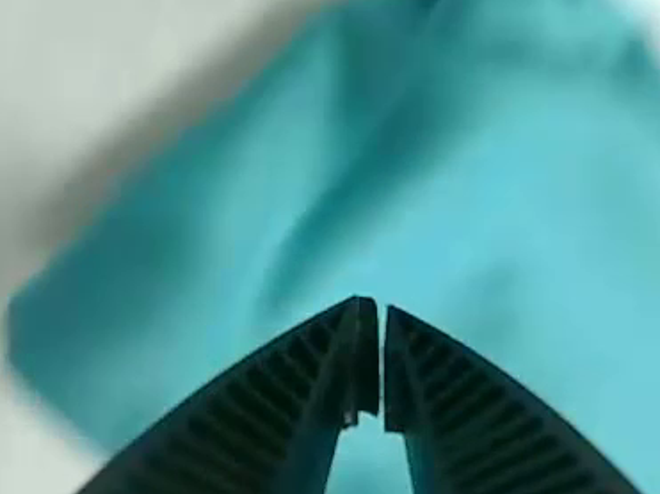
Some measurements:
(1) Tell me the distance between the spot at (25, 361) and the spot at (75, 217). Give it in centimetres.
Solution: 3.2 centimetres.
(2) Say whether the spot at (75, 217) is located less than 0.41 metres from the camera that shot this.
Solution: Yep.
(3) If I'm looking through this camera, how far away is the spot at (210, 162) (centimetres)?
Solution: 17.7 centimetres.
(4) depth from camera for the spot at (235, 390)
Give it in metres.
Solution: 0.111 metres.
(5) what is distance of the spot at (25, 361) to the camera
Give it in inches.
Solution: 7.2 inches.
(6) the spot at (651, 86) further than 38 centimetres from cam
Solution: Nope.
